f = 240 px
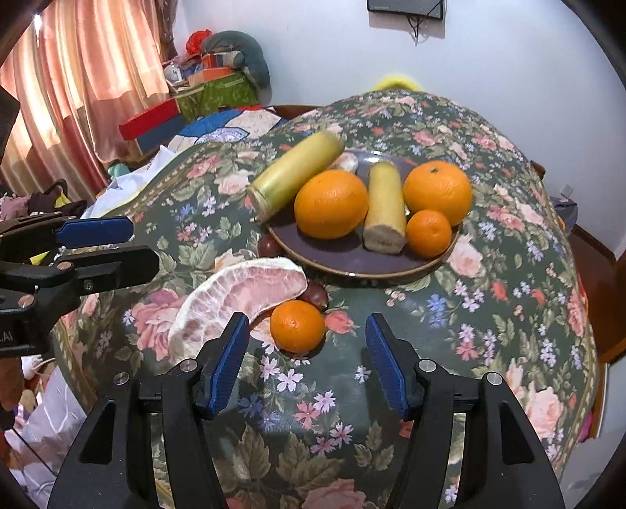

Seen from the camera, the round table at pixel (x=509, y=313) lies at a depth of 14.5 centimeters.
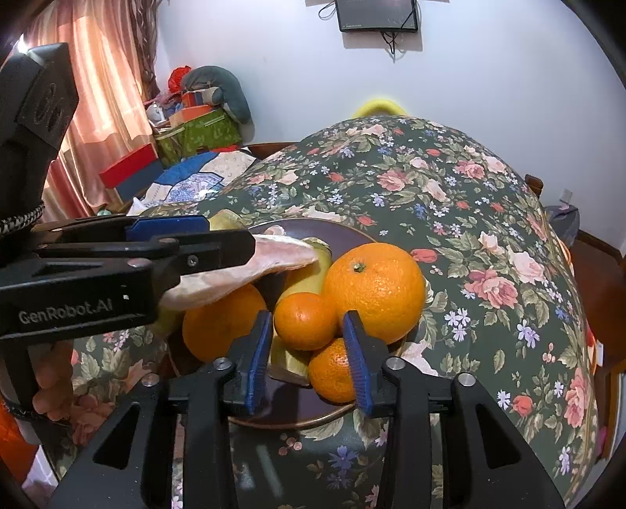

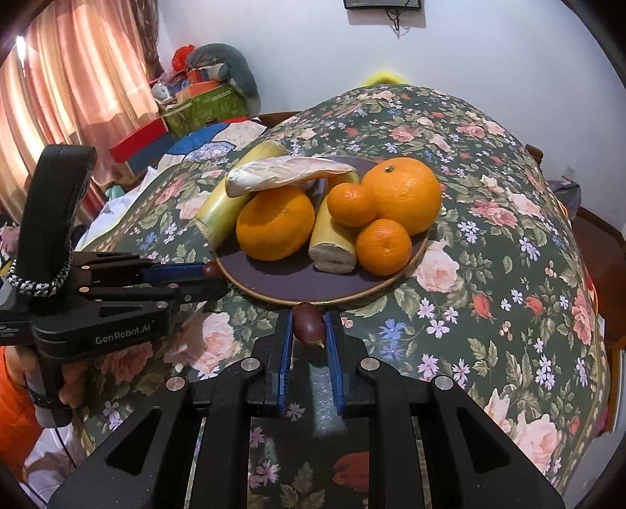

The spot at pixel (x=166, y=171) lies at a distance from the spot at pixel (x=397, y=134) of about 43.3 centimeters.
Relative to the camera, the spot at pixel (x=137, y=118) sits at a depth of 114.0 centimeters.
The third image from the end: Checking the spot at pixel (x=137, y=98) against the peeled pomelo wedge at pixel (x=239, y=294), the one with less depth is the peeled pomelo wedge at pixel (x=239, y=294).
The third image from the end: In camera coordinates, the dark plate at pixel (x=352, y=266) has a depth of 18.1 centimeters.
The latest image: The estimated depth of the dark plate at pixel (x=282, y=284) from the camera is 17.5 centimeters.
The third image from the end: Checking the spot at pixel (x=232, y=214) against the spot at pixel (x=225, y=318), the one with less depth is the spot at pixel (x=225, y=318).
